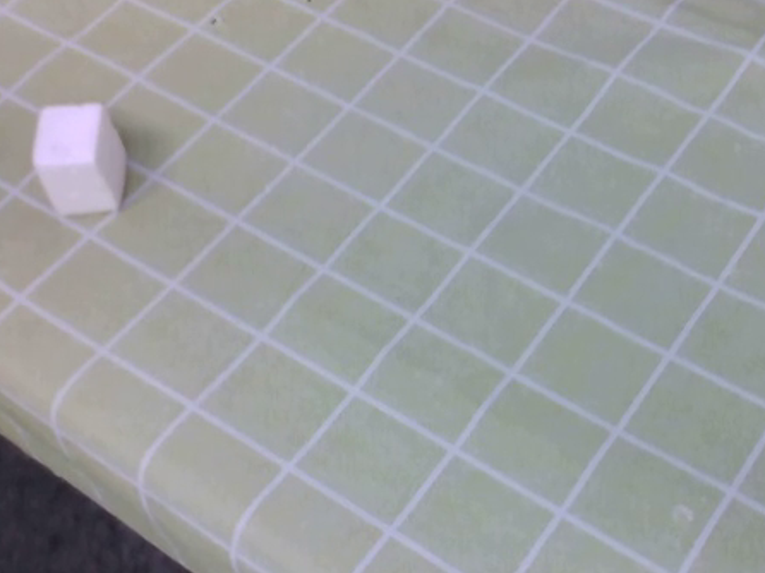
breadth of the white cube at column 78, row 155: 4.0cm
